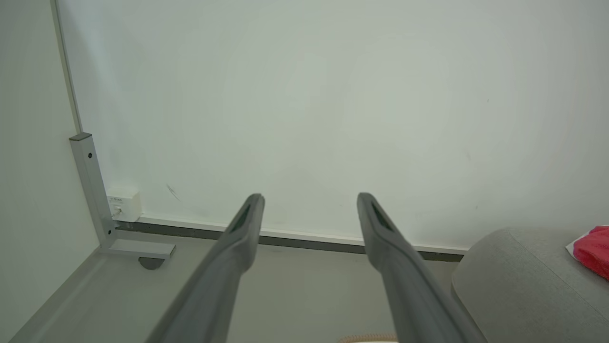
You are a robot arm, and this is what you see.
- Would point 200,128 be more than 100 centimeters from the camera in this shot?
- Nope.
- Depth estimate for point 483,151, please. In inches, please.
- 28.0 inches.
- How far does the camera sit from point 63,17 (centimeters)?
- 50.1 centimeters.
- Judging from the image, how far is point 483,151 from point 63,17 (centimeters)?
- 118.8 centimeters.
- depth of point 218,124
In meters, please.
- 0.637 meters.
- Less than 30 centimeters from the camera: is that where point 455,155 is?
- Nope.
